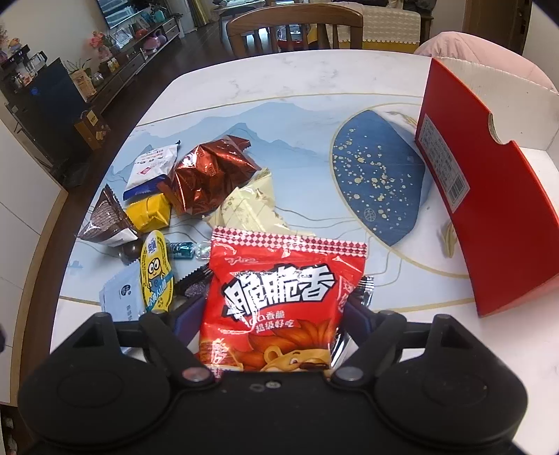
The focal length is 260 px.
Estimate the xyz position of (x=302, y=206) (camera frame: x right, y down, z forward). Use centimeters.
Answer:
(2.5, -2.9, 23.2)

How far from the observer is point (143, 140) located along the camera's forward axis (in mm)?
336

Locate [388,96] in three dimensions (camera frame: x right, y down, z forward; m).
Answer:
(0.161, -0.200, 0.303)

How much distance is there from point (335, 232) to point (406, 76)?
334mm

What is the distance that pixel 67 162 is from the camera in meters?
1.55

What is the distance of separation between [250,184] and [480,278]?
0.20m

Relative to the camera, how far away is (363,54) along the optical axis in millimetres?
382

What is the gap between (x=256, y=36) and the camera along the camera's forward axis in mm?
2340

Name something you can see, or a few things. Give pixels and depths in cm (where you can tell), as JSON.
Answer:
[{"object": "brown foil bag", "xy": [213, 175], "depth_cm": 21.7}, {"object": "red box", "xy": [489, 210], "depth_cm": 14.1}, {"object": "silver wrapper", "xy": [363, 291]}, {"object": "red bag", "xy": [280, 298], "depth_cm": 13.0}, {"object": "yellow cartoon packet", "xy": [155, 273], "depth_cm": 19.8}, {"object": "cream packet", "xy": [252, 207], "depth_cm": 18.6}]

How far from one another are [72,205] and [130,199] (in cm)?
172.6

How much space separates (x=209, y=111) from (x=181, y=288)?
26.8cm

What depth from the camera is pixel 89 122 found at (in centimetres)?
155.0

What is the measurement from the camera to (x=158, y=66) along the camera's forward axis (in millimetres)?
2498

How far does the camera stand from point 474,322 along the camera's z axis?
0.16 meters

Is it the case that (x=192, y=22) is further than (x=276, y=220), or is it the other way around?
(x=192, y=22)

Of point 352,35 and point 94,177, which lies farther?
point 94,177

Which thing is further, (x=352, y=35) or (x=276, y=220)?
(x=352, y=35)

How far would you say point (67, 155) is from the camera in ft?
5.02
